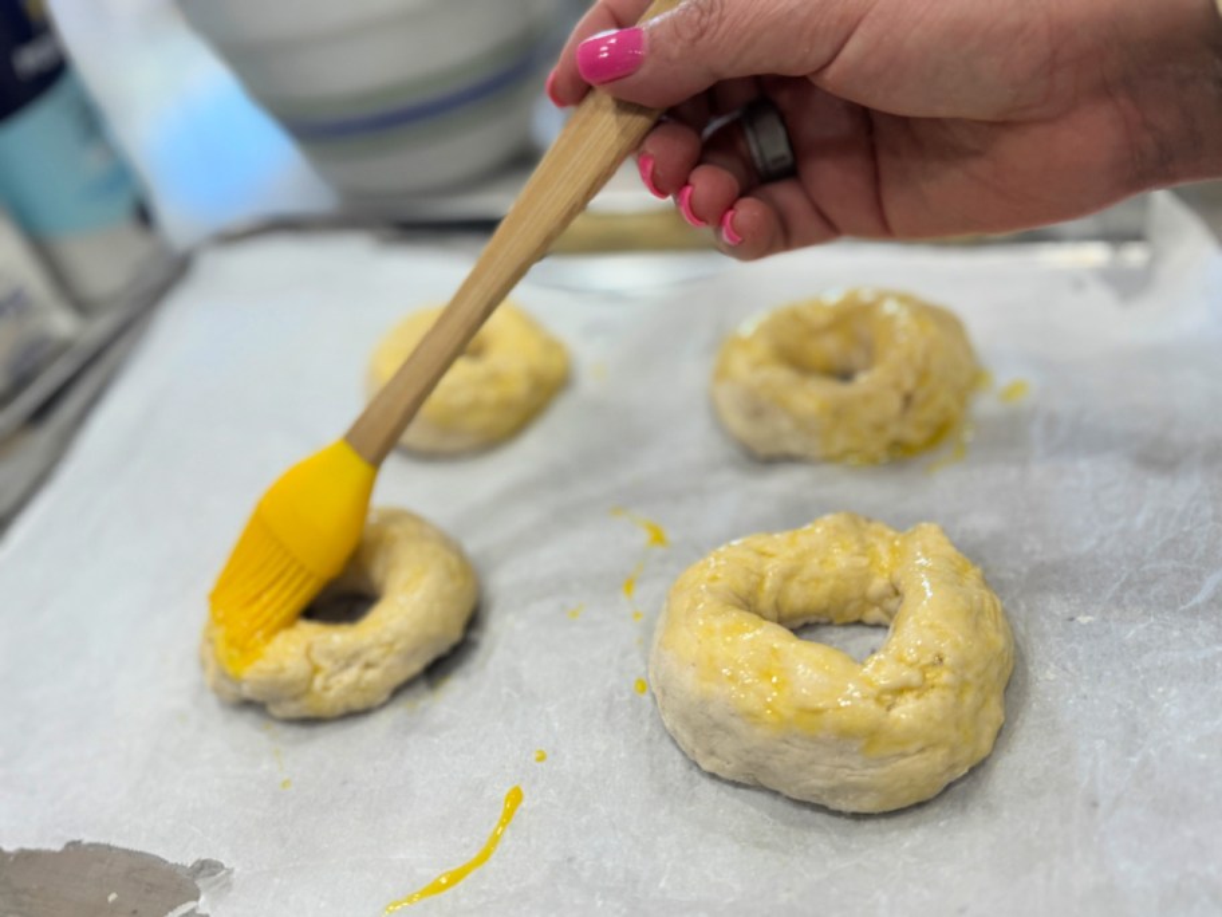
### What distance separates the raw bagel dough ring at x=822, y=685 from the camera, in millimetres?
Close to 376 millimetres.

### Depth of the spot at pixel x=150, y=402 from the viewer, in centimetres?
54.4 centimetres from the camera.

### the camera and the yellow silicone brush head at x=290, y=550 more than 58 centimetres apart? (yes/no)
no

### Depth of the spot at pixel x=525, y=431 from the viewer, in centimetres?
The spot at pixel x=525, y=431 sits about 51.4 centimetres away.

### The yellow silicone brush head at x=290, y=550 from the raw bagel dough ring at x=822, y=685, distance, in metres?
I'd say 0.159 metres.

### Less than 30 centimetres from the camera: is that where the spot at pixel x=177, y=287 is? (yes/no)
no

